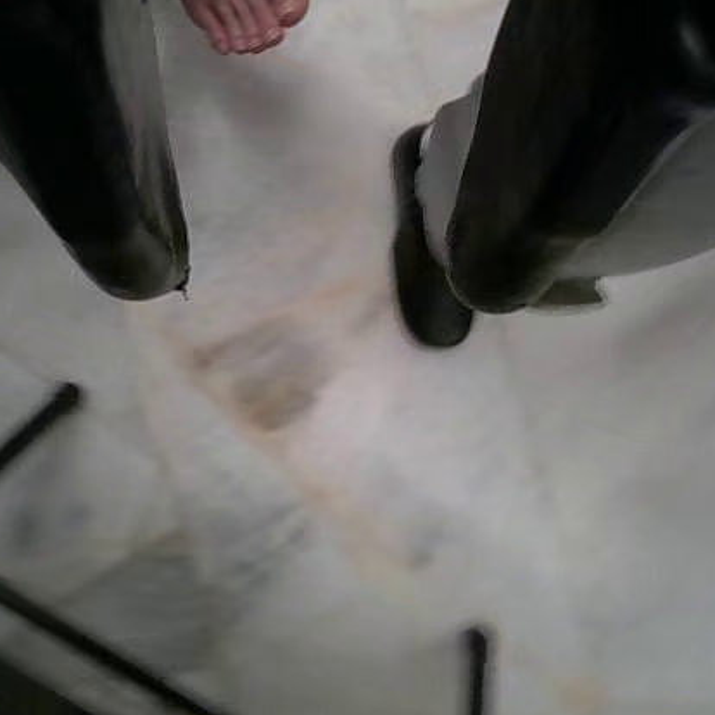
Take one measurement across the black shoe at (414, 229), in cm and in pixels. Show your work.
True size ≈ 18.0 cm
Edges: (393, 148), (445, 347)
Size in pixels = sqrt((445 - 393)^2 + (347 - 148)^2) = 206 px
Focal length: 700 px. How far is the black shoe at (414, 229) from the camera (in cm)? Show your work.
Depth = focal length * true size / size in pixels = 700 * 18.0 / 206 = 61.2 cm
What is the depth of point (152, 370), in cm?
61.0
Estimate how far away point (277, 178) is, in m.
0.612
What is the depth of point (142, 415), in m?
0.608
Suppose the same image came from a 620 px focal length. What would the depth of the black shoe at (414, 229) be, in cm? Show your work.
Depth = focal length * true size / size in pixels = 620 * 18.0 / 206 = 54.2 cm
